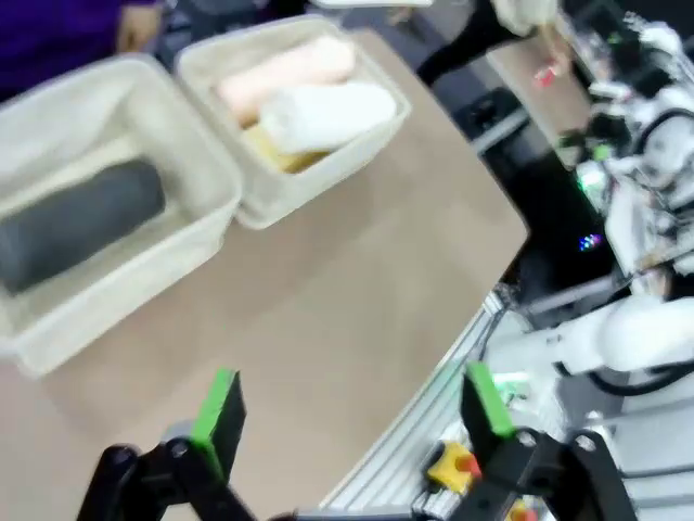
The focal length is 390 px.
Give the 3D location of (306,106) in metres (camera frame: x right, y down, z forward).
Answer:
(-0.045, -0.182, 0.423)

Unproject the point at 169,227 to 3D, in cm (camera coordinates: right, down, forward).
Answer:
(-20.9, -4.7, 43.6)

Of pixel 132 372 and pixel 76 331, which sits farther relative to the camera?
pixel 132 372

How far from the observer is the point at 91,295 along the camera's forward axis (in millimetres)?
262

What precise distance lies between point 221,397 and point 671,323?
0.688 m

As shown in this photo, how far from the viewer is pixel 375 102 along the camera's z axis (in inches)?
20.07

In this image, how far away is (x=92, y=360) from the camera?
0.346 meters

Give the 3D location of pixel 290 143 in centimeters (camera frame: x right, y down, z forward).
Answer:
(-6.5, -14.5, 44.7)

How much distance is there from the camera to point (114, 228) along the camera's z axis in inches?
13.64

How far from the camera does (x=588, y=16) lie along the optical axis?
2559mm

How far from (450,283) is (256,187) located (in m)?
0.371

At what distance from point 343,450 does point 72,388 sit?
0.325 metres

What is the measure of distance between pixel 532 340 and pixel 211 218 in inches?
27.27

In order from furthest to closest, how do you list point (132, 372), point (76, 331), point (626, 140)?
1. point (626, 140)
2. point (132, 372)
3. point (76, 331)

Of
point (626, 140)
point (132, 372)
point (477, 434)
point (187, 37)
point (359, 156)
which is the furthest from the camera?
point (187, 37)

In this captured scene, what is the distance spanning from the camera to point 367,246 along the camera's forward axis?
580 mm

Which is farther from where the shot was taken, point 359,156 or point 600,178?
point 600,178

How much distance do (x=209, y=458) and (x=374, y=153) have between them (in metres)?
0.555

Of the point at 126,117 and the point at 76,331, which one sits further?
the point at 126,117

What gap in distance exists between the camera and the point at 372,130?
19.69 inches

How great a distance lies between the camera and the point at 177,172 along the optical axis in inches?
16.21

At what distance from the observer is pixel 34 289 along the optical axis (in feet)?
1.083

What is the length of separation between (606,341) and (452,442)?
338mm
